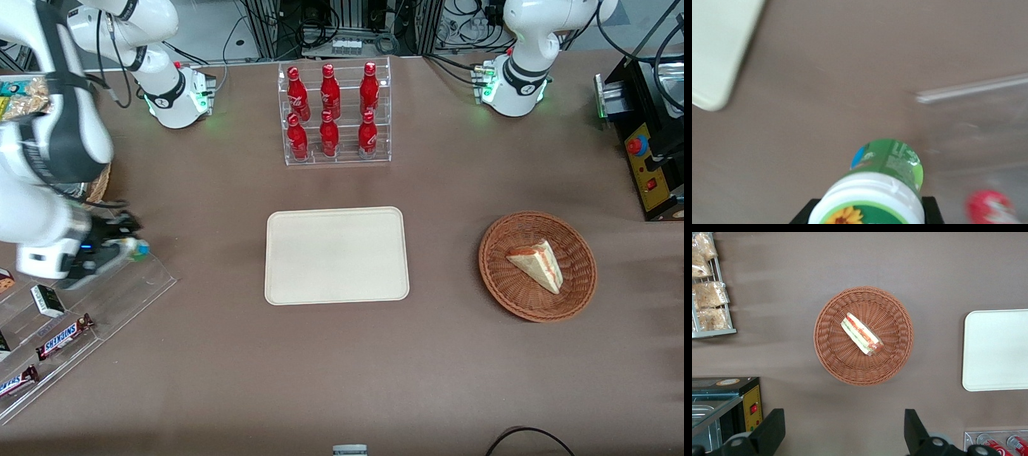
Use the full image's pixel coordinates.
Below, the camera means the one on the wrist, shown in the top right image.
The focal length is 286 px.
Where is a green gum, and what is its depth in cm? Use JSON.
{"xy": [872, 216], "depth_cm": 11.8}
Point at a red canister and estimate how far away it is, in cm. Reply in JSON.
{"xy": [994, 216], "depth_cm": 29.1}
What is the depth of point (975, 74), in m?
0.39
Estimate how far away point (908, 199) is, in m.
0.12
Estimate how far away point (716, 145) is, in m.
0.46
